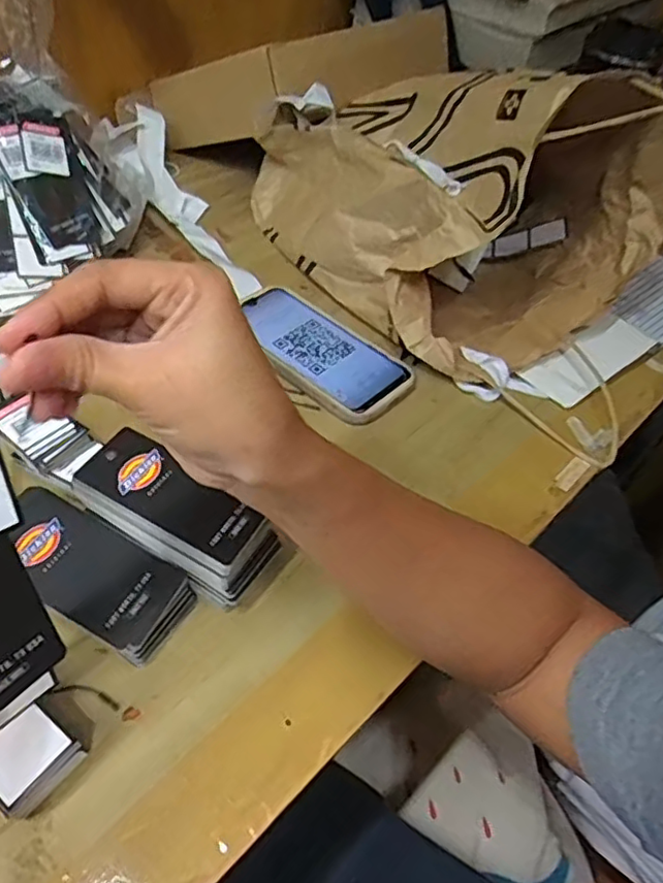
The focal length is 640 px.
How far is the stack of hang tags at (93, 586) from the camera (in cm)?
36.7
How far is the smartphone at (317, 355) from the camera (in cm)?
52.2
